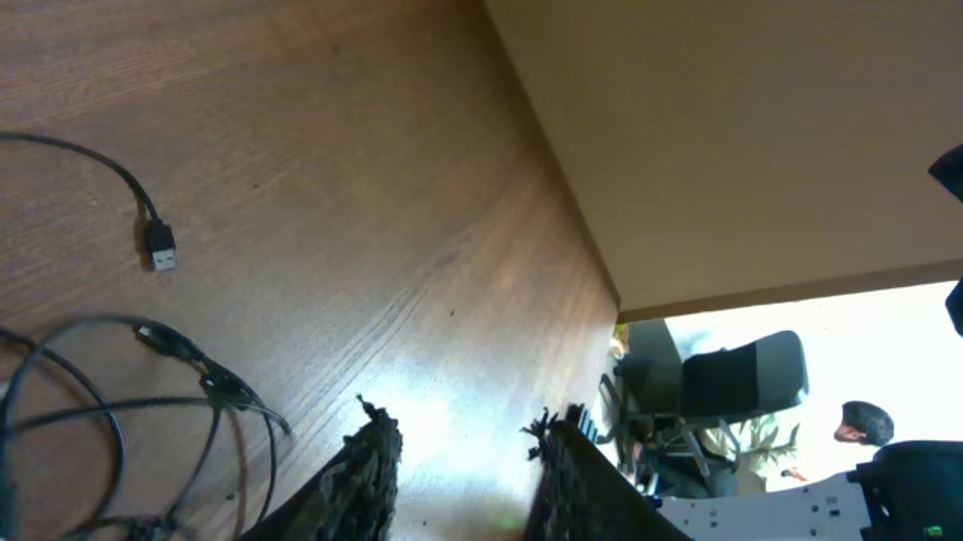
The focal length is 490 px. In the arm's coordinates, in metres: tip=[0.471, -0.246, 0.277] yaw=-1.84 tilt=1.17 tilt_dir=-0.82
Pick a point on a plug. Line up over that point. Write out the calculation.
Plug: pixel (158, 233)
Going straight down, the gripper lands at: (57, 477)
Offset right in the picture ≈ 0.005 m
Offset up in the picture ≈ 0.150 m
Picture right, in the arm's axes = (cos(yaw), sin(yaw)) = (cos(-1.84), sin(-1.84)) = (-0.266, -0.964)
Picture up, in the arm's axes = (-sin(yaw), cos(yaw)) = (0.964, -0.266)
Move = offset right × picture right + offset up × picture up = 0.005 × (-0.266, -0.964) + 0.150 × (0.964, -0.266) = (0.143, -0.045) m
Goal = tip + move = (0.471, -0.246) + (0.143, -0.045) = (0.614, -0.291) m
Length of the move = √(0.143² + (-0.045)²) = 0.150 m
Lined up before moving (within 0.02 m)? 0.150 ≥ 0.02, so no
